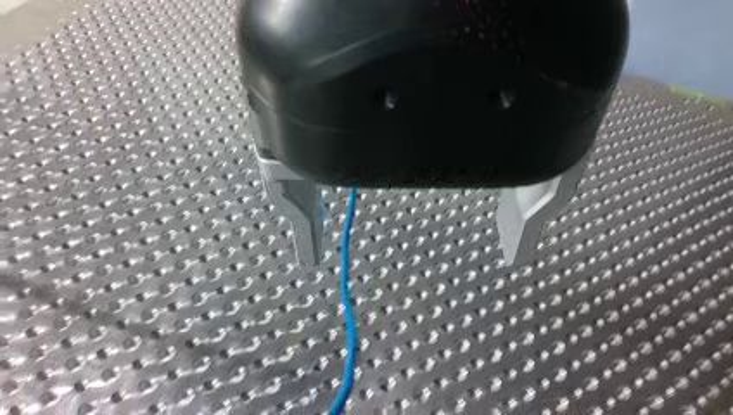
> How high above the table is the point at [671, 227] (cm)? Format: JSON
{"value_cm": 0.0}
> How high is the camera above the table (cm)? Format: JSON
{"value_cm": 26.8}
